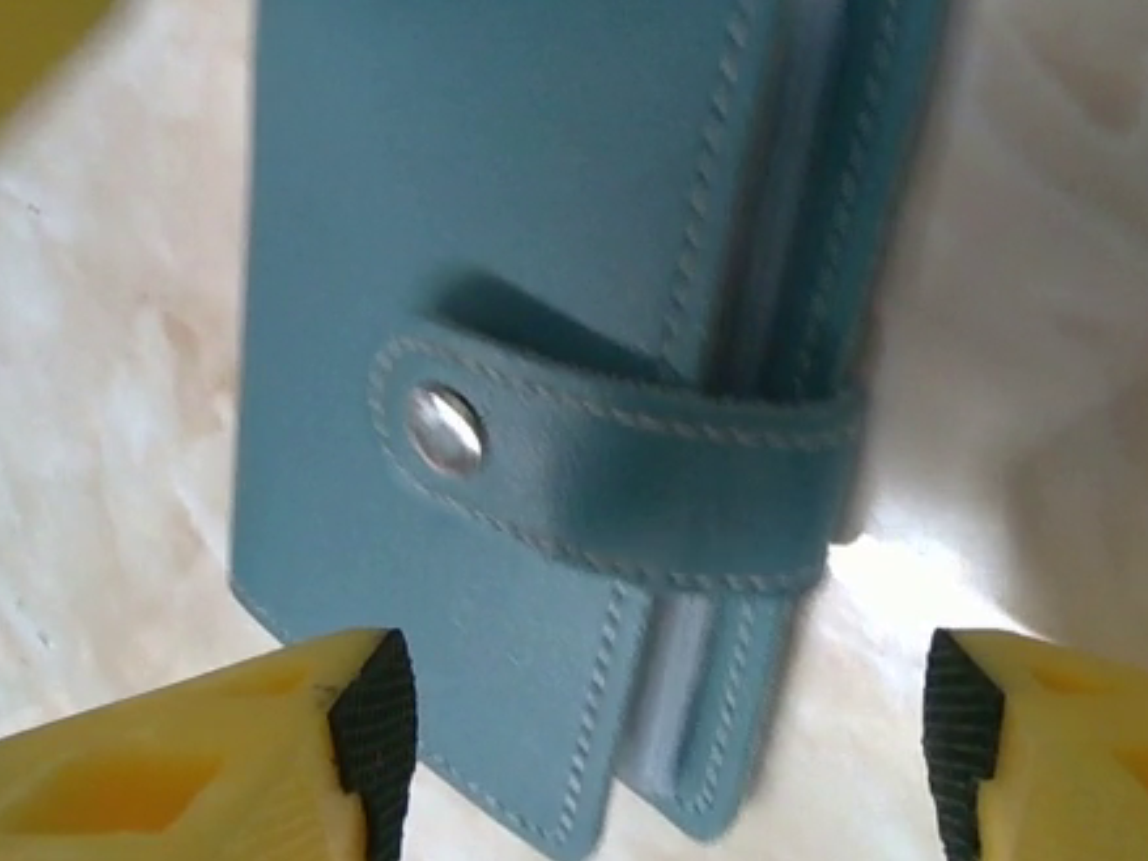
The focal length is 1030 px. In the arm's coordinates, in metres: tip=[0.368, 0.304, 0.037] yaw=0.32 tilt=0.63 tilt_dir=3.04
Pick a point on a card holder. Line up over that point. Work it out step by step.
Card holder: pixel (534, 307)
Where the gripper would land: (753, 607)
Offset right in the image ≈ -0.018 m
Offset up in the image ≈ 0.031 m
Image right, in the arm's axes = (cos(yaw), sin(yaw)) = (cos(0.32), sin(0.32)) = (0.949, 0.315)
Image up, in the arm's axes = (-sin(yaw), cos(yaw)) = (-0.315, 0.949)
Move = offset right · image right + offset up · image up = -0.018 · (0.949, 0.315) + 0.031 · (-0.315, 0.949) = (-0.027, 0.024) m
Target = tip + move = (0.368, 0.304) + (-0.027, 0.024) = (0.341, 0.328) m
Length of the move = √((-0.027)² + 0.024²) = 0.036 m
Lined up before the move (within 0.02 m)? 0.036 ≥ 0.02, so no
